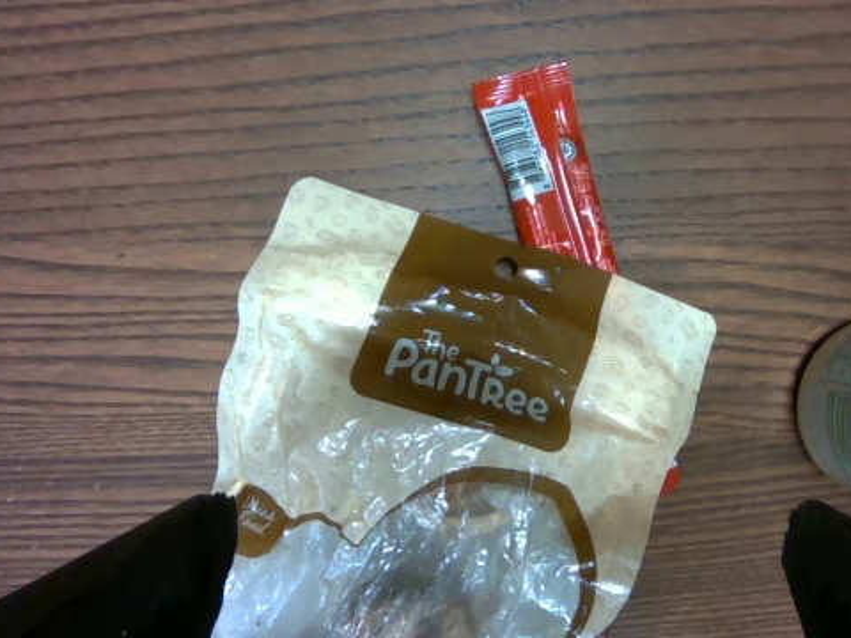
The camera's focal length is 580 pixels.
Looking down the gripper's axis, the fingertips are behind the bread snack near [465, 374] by 83 millimeters.
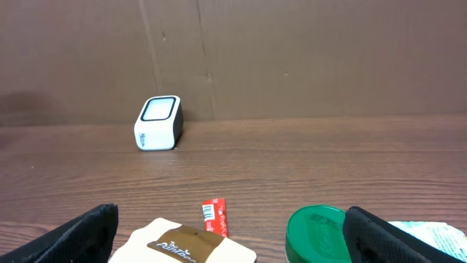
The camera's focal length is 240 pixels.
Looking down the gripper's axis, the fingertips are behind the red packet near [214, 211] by 187 millimeters.
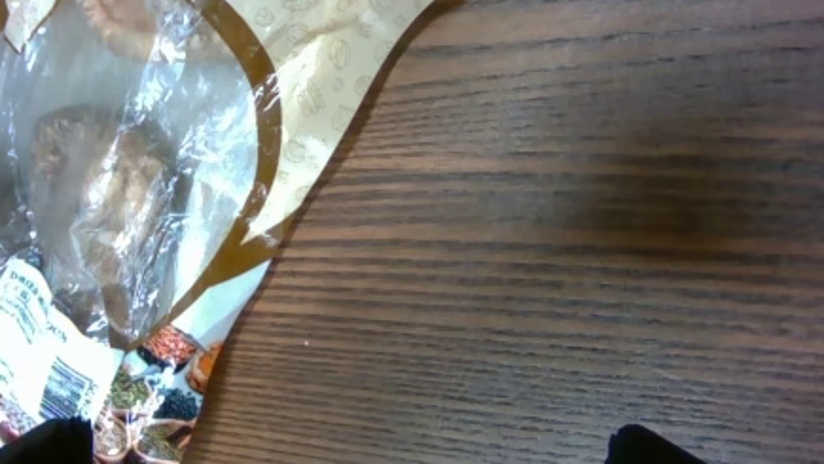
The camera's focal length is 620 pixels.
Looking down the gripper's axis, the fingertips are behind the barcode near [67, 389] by 73 millimeters.
